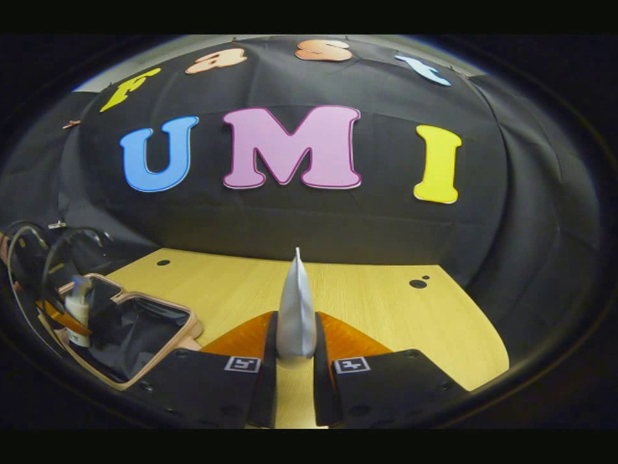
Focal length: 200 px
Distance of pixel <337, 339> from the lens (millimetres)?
Looks like 95 mm.
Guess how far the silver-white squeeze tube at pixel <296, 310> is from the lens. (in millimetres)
Somewhere near 102 mm.
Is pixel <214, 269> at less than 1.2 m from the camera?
yep
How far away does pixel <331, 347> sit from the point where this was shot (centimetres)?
Maybe 8.7 cm.
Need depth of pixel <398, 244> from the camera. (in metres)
I'd say 0.593 m.
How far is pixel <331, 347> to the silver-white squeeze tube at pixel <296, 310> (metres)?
Somewhere around 0.032 m.
